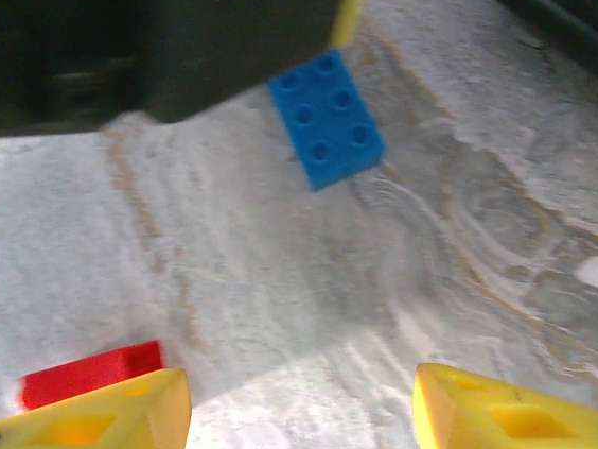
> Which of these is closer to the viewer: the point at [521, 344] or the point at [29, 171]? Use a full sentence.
From the camera's viewpoint, the closer of the point at [521, 344] and the point at [29, 171] is the point at [521, 344].
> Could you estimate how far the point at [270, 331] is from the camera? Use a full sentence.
The range from the camera to the point at [270, 331] is 0.169 metres.
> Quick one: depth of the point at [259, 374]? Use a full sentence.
The range from the camera to the point at [259, 374] is 0.167 metres.
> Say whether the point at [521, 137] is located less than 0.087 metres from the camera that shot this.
No
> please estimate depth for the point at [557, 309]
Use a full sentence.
The point at [557, 309] has a depth from the camera of 0.161 metres.
